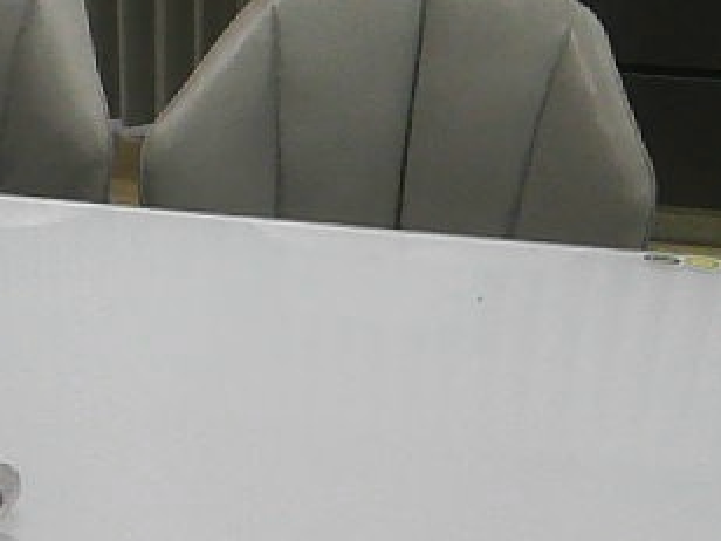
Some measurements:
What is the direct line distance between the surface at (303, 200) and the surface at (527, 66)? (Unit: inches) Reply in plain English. Straight-line distance, the surface at (303, 200) to the surface at (527, 66): 9.9 inches.
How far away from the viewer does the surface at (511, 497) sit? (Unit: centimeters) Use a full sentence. In camera coordinates, the surface at (511, 497) has a depth of 51.9 centimeters.
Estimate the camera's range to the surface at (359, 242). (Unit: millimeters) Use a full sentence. Along the camera's viewing axis, the surface at (359, 242) is 849 millimeters out.
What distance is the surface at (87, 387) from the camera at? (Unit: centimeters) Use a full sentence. Along the camera's viewing axis, the surface at (87, 387) is 59.4 centimeters out.
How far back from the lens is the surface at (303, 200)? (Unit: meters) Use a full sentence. The distance between the lens and the surface at (303, 200) is 1.164 meters.
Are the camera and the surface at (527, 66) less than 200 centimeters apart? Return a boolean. true
